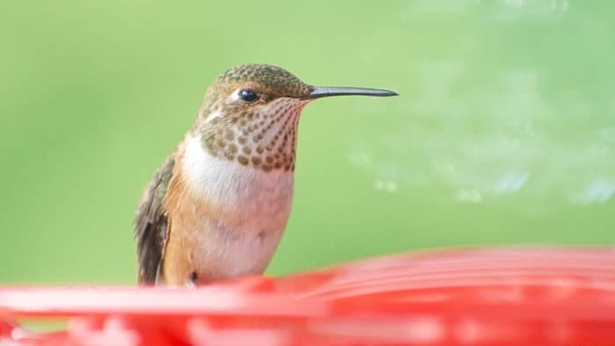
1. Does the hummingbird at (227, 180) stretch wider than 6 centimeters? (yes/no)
no
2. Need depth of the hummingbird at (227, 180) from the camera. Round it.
25 centimeters
